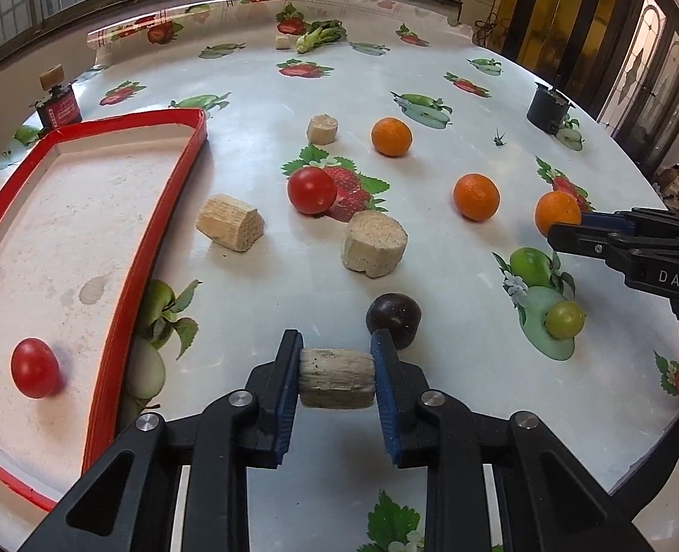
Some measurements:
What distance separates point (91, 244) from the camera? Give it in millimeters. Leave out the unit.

168

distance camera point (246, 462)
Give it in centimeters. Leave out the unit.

6.9

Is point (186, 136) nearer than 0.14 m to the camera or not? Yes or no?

No.

